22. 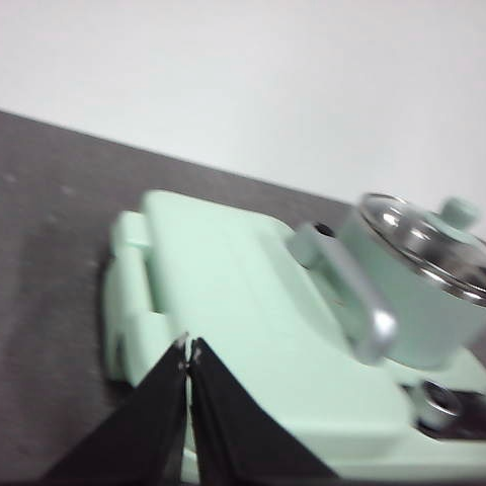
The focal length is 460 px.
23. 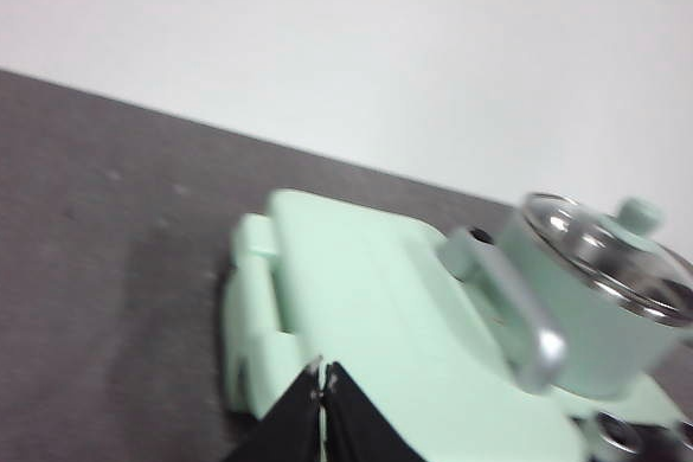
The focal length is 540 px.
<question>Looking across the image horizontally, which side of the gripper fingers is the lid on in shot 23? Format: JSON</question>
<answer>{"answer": "right"}</answer>
